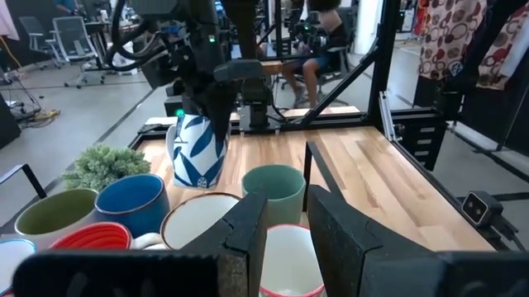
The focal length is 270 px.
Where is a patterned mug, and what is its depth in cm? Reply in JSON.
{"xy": [197, 153], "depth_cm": 38.3}
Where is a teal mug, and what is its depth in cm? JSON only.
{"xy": [276, 180], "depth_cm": 41.1}
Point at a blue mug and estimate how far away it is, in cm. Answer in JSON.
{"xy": [131, 201], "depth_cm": 38.2}
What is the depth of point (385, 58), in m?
0.745
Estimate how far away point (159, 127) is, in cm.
88.0
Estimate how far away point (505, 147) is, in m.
2.230
